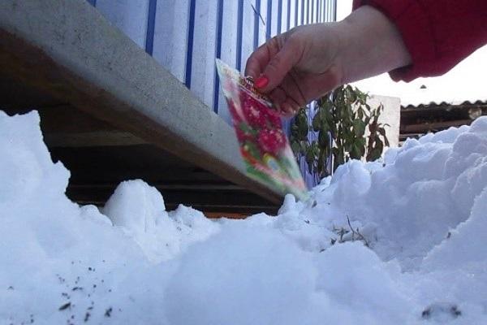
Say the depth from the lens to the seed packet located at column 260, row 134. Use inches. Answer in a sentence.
The camera is separated from the seed packet located at column 260, row 134 by 30.8 in.
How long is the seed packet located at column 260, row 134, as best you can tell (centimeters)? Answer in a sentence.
The estimated length of the seed packet located at column 260, row 134 is 16.5 cm.
